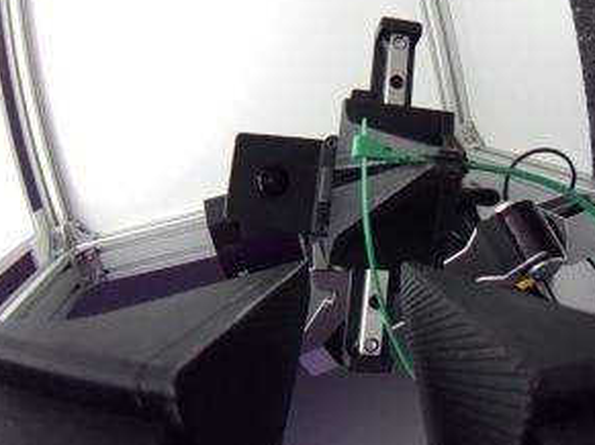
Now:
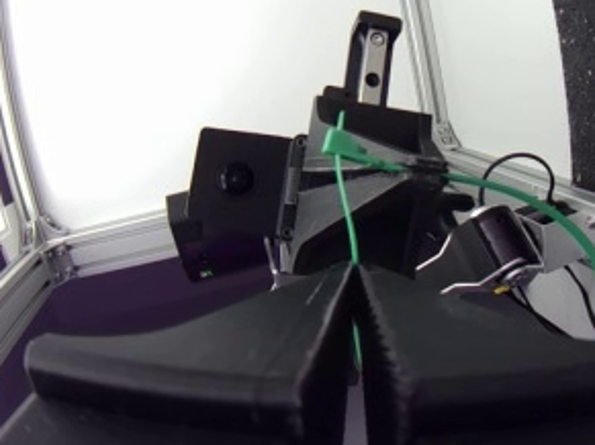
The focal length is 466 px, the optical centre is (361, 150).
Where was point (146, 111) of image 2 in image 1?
[173, 116]
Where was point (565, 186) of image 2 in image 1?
[586, 180]
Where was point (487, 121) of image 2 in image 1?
[509, 120]
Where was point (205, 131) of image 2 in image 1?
[241, 136]
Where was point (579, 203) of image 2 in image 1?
out of view
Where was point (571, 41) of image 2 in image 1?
[588, 38]
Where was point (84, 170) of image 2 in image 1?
[113, 175]
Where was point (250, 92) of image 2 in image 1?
[276, 97]
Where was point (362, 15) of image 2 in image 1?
[384, 21]
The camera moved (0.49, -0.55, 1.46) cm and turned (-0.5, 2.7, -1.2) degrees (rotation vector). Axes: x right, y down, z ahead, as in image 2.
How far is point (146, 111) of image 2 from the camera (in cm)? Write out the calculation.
Match in image 1: (173, 116)
Lens distortion: too large to triangulate
Depth ≈ 72.0 cm
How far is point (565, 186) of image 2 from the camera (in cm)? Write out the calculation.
Match in image 1: (586, 180)
Lens distortion: too large to triangulate
Depth ≈ 51.0 cm
